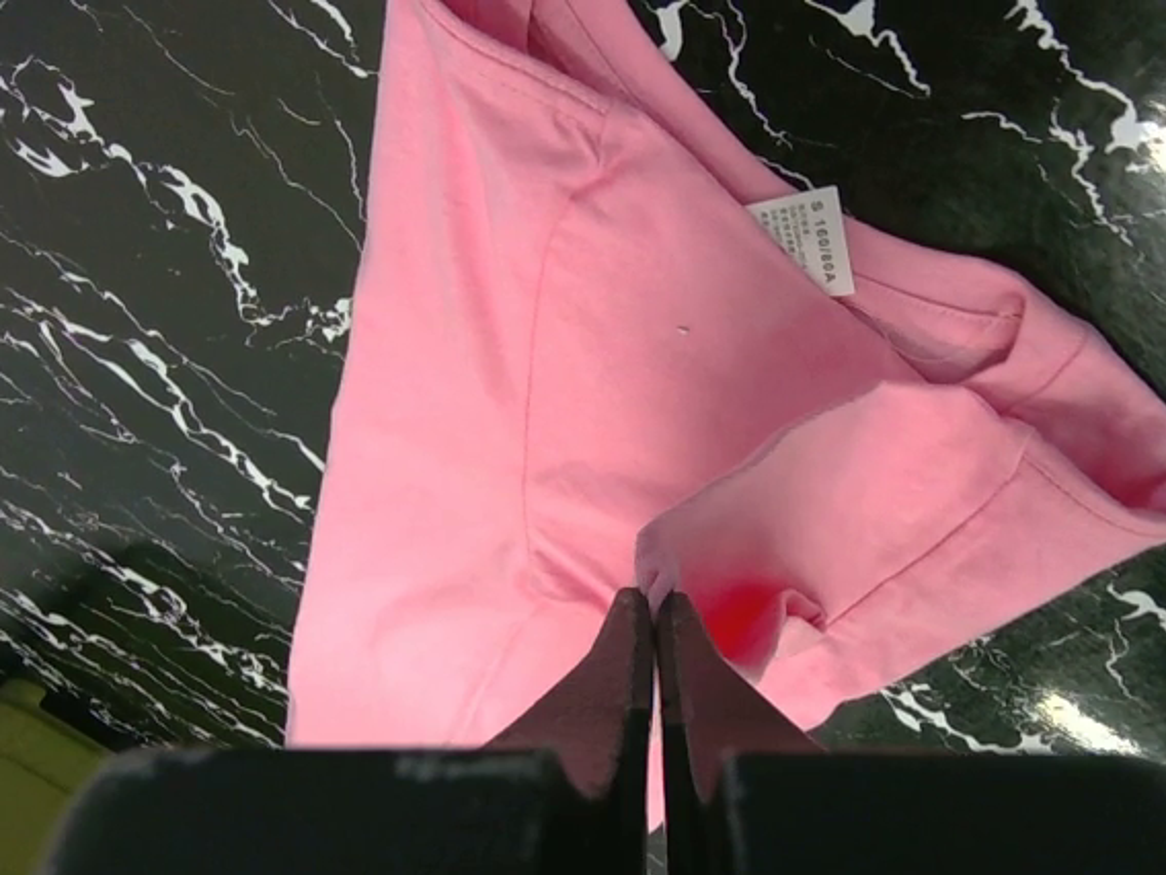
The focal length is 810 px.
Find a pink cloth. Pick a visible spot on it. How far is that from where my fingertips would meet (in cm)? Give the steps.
Where the fingertips would meet: pixel (655, 606), depth ≈ 14.9 cm
Pink cloth: pixel (596, 368), depth ≈ 27.8 cm
Forward = object depth − fingertip depth = 27.8 − 14.9 = 12.9 cm
Right of the fingertips ≈ -2.2 cm
Down from the fingertips ≈ -6.5 cm
Distance = √(forward² + right² + down²) = √(12.9² + (-2.2)² + (-6.5)²) = 14.6 cm
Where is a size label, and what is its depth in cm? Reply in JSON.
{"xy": [805, 220], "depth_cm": 22.3}
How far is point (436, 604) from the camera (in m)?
0.408
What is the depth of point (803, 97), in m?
0.209
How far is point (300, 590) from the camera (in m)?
0.461
